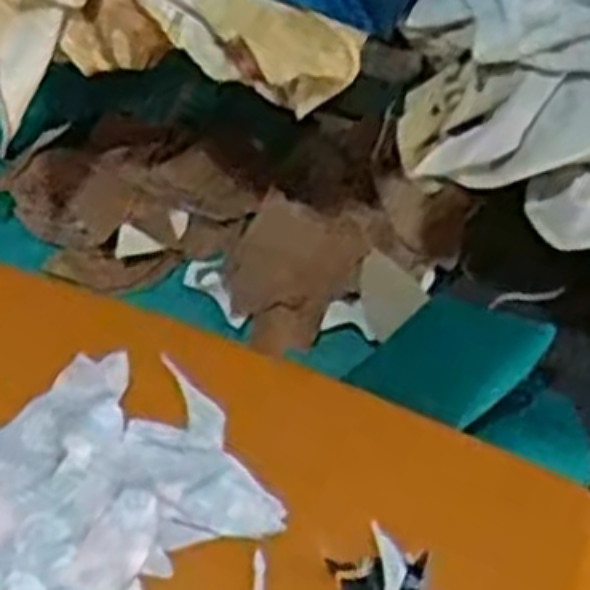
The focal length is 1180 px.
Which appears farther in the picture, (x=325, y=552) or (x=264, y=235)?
(x=264, y=235)

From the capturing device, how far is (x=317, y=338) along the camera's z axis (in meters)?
0.83

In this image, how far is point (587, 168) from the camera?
2.112ft

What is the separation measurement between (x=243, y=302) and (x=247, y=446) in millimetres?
228

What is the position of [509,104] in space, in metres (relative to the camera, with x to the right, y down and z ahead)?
(0.113, -0.101, 0.632)

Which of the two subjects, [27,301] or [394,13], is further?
[27,301]

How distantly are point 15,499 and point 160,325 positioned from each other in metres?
0.14

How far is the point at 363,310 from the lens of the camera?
0.83 m

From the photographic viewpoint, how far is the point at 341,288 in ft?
2.79

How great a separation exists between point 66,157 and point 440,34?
1.148ft

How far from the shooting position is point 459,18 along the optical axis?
61.8cm

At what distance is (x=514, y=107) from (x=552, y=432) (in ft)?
0.80

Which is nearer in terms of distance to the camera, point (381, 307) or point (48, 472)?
point (48, 472)

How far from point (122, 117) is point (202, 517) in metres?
0.41

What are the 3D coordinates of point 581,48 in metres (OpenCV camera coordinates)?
(0.144, -0.124, 0.603)

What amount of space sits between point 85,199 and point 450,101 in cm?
31.4

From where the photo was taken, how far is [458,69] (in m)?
0.64

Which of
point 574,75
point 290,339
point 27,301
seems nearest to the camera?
point 574,75

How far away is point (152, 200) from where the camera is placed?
86.9 cm

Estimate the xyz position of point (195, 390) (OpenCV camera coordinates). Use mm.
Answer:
(-56, 53, 672)

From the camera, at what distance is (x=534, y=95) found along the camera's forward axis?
62.4 cm

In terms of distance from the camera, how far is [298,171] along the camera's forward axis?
901 millimetres

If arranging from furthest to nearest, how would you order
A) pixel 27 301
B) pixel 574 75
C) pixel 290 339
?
pixel 290 339 → pixel 27 301 → pixel 574 75
